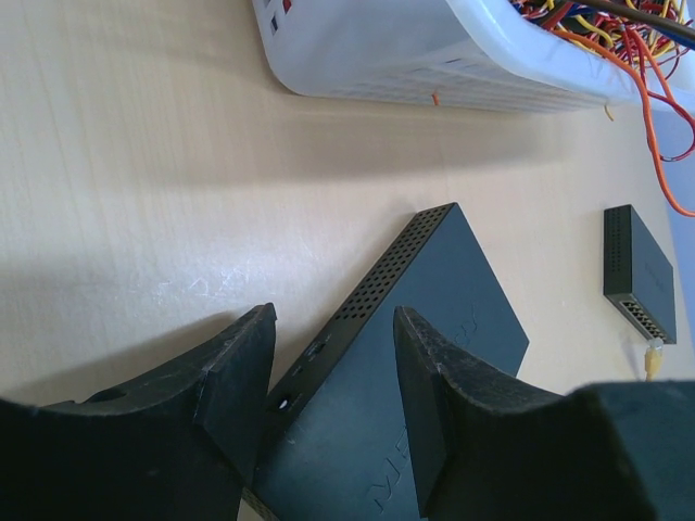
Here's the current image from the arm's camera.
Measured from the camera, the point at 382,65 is 13.5 centimetres away.
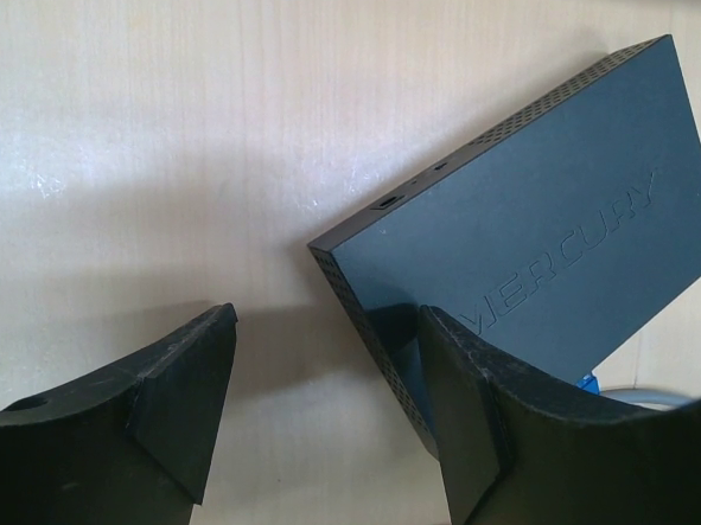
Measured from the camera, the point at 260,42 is 14.7 centimetres away.
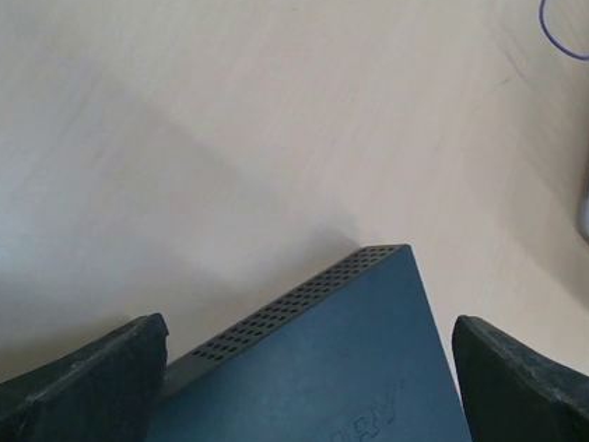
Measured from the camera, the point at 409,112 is 24.7 centimetres away.
